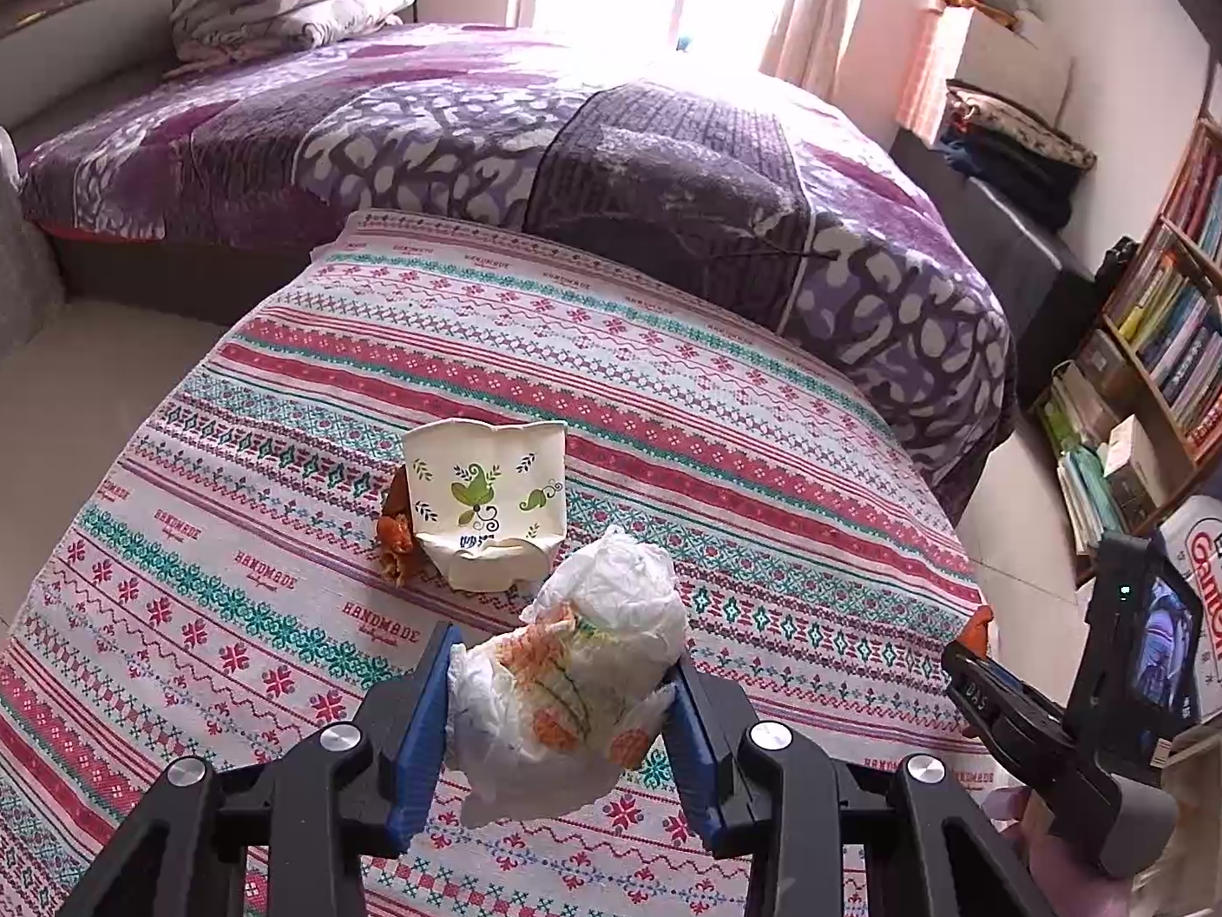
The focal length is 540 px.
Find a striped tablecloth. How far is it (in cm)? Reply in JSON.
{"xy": [739, 451], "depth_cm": 32.6}
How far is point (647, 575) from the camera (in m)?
0.099
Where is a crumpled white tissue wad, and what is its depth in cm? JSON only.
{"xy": [574, 677], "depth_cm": 9.2}
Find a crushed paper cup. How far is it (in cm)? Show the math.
Pixel: (488, 504)
Opposite edges: (483, 421), (485, 593)
Apparent size = √((485 − 483)² + (593 − 421)²) = 172 px
Physical size ≈ 8.7 cm
Depth = focal length × physical size / apparent size = 540 × 8.7 / 172 = 27.3 cm
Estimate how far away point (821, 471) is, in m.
0.331
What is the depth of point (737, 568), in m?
0.287
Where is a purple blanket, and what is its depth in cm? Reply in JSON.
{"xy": [566, 139], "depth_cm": 43.8}
